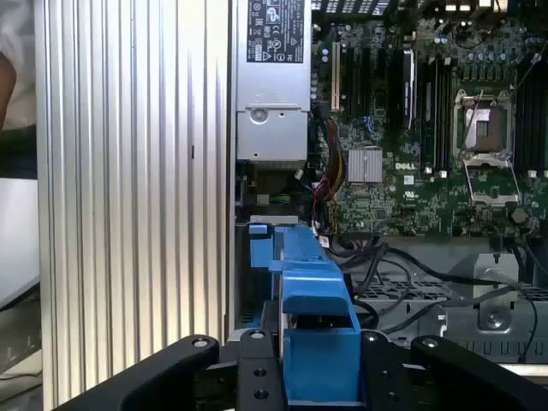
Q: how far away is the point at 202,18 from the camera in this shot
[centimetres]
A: I'd say 46.3 cm.
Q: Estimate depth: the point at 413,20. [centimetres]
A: 42.5 cm, roughly.
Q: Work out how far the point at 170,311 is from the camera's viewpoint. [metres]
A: Close to 0.471 m.
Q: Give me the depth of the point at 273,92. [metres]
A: The point at 273,92 sits about 0.299 m away.
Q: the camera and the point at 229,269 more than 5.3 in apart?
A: yes
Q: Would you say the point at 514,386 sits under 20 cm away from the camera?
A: yes
